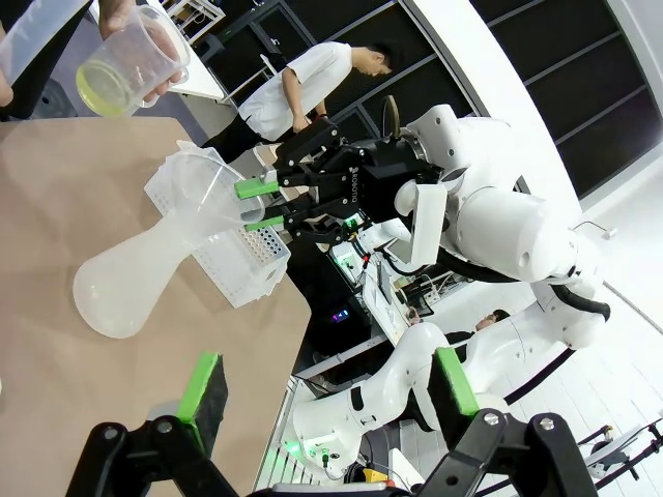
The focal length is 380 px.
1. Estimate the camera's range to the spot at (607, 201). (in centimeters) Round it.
370 centimeters
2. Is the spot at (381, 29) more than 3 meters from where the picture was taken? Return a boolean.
true
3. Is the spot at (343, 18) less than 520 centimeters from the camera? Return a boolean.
true
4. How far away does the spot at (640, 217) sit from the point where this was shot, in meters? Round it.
3.06 meters
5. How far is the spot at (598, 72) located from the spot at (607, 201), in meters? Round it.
1.62 meters
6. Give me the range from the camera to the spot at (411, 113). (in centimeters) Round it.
418 centimeters
